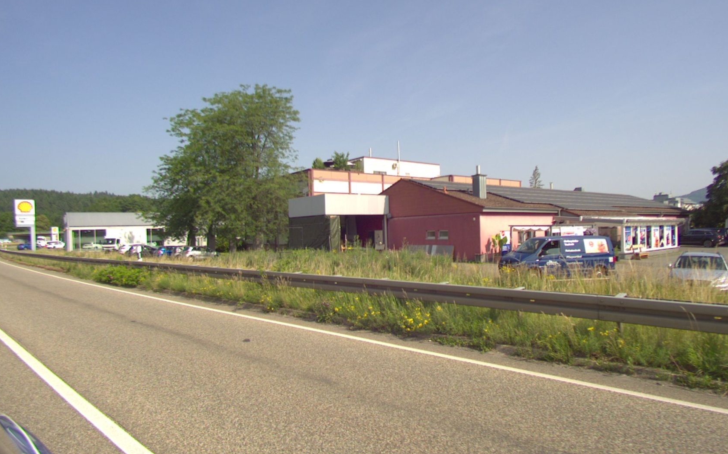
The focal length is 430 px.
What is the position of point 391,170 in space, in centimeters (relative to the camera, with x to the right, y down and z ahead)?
(402, -784, 6171)

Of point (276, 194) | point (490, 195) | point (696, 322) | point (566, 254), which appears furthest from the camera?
point (276, 194)

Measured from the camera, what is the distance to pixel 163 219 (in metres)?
54.5

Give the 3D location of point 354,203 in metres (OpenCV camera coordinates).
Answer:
(-0.73, -1.81, 33.37)

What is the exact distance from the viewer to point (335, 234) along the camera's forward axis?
104ft

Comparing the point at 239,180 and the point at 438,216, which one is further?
the point at 239,180

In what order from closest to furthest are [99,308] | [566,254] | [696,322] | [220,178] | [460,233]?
[696,322] → [99,308] → [566,254] → [460,233] → [220,178]

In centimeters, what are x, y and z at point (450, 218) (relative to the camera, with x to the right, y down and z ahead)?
(608, -57, 3003)

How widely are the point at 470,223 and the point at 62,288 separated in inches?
871

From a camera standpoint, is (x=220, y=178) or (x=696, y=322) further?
(x=220, y=178)

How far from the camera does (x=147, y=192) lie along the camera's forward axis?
53.9 m

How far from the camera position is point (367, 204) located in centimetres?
3417

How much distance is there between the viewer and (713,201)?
153 feet

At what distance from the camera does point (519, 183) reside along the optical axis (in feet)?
220

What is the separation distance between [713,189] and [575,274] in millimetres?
46151

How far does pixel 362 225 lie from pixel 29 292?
85.6 feet

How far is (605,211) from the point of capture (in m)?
37.0

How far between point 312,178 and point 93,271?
1227 inches

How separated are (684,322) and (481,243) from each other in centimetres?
2383

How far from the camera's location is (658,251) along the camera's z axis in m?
33.1

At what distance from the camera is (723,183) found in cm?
4670

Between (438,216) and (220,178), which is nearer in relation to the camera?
(438,216)

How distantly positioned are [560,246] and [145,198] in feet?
170
